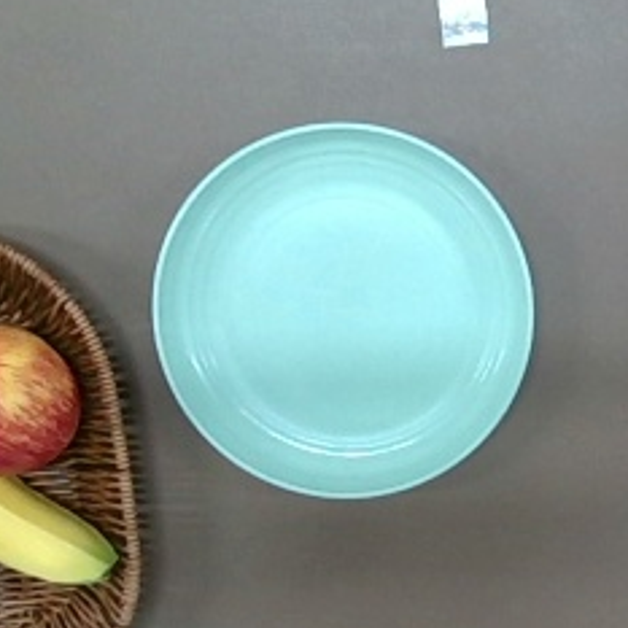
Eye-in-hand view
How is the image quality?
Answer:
Evenly lit but slightly soft and low-resolution.
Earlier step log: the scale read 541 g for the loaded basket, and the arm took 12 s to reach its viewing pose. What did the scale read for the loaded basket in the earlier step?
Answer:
The scale read 541 g for the loaded basket.
What is the distance between the camera and the pale mint plate at [343, 311]? Use centimetres. Round it.
Answer:
57
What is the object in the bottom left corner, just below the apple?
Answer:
It is a yellow banana with a greenish tip.
Do you know how wide the pale mint plate at [343, 311] is? Use centimetres. Round it.
Answer:
20
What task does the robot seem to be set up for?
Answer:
It looks like a pick-and-place task, probably moving fruit between the basket and the plate.
